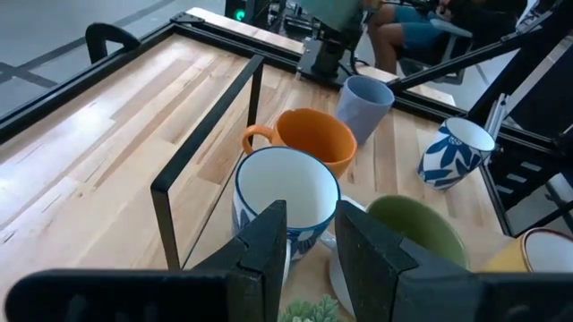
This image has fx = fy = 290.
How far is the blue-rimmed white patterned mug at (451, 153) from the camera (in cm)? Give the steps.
True span ≈ 12.4 cm
Opposite edges: (424, 181), (479, 126)
Span in the image = √((479 − 424)² + (181 − 126)²) = 78 px
Depth = focal length × true span / span in the image = 290 × 12.4 / 78 = 46.1 cm
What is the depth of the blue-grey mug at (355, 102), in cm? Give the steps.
True span ≈ 8.1 cm
Opposite edges: (341, 92), (380, 120)
Span in the image = √((380 − 341)² + (120 − 92)²) = 48 px
Depth = focal length × true span / span in the image = 290 × 8.1 / 48 = 48.9 cm
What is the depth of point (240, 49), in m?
0.678
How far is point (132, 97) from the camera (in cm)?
48.7
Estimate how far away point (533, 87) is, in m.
2.663
